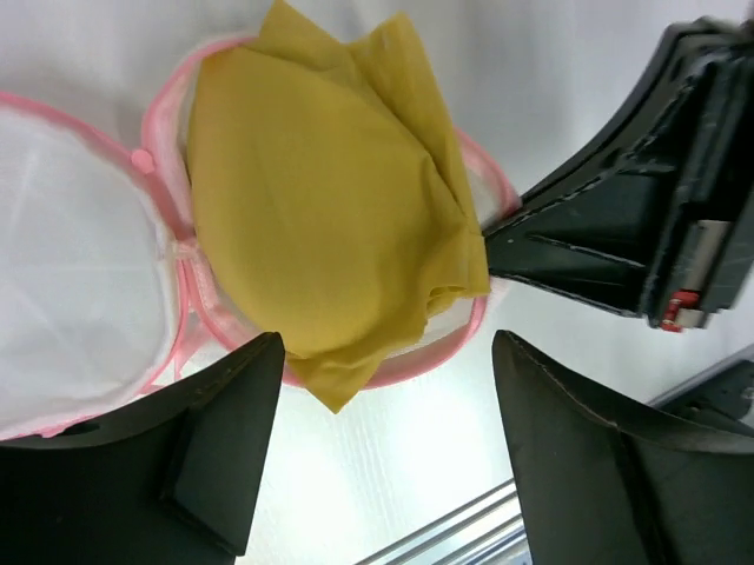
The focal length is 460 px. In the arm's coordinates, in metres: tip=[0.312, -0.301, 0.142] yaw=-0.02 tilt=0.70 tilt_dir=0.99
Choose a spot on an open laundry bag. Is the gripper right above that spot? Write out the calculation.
Open laundry bag: at (71, 271)
Going straight down, the gripper lands at: (337, 296)
Offset right in the picture: about -0.109 m
Offset up in the picture: about 0.006 m
Picture right, in the arm's axes = (cos(yaw), sin(yaw)) = (cos(-0.02), sin(-0.02)) = (1.000, -0.020)
Picture up, in the arm's axes = (-sin(yaw), cos(yaw)) = (0.020, 1.000)
Move = offset right * picture right + offset up * picture up = -0.109 * (1.000, -0.020) + 0.006 * (0.020, 1.000) = (-0.109, 0.008) m
Target = tip + move = (0.312, -0.301) + (-0.109, 0.008) = (0.203, -0.293) m
Distance to move = sqrt((-0.109)^2 + 0.008^2) = 0.109 m
Lined up (within 0.02 m)? 0.109 >= 0.02, so no
